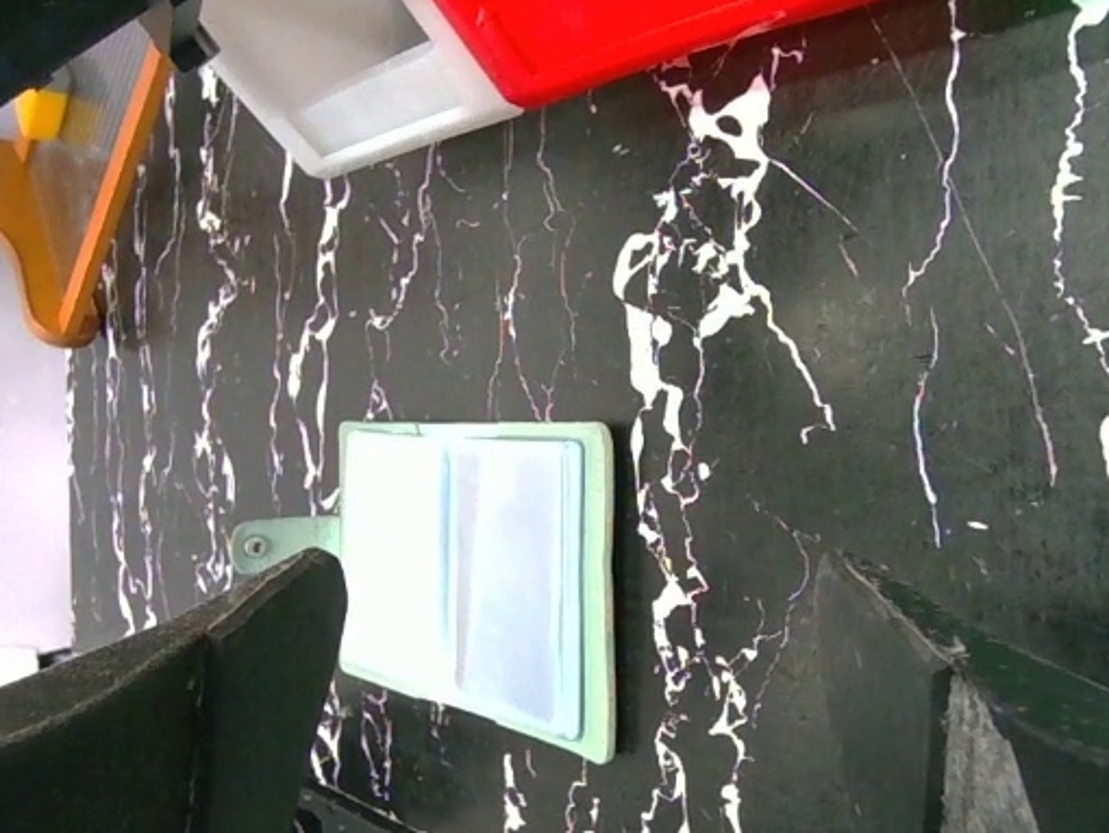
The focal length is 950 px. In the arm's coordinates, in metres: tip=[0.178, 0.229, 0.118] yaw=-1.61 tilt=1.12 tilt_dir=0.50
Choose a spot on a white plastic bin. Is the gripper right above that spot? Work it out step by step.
White plastic bin: pixel (316, 66)
Where the gripper would land: (907, 536)
Offset right in the image ≈ -0.209 m
Offset up in the image ≈ 0.164 m
Image right, in the arm's axes = (cos(yaw), sin(yaw)) = (cos(-1.61), sin(-1.61)) = (-0.039, -0.999)
Image up, in the arm's axes = (-sin(yaw), cos(yaw)) = (0.999, -0.039)
Move = offset right × image right + offset up × image up = -0.209 × (-0.039, -0.999) + 0.164 × (0.999, -0.039) = (0.172, 0.202) m
Goal = tip + move = (0.178, 0.229) + (0.172, 0.202) = (0.350, 0.431) m
Length of the move = √(0.172² + 0.202²) = 0.265 m
Lined up (within 0.02 m)? 0.265 ≥ 0.02, so no
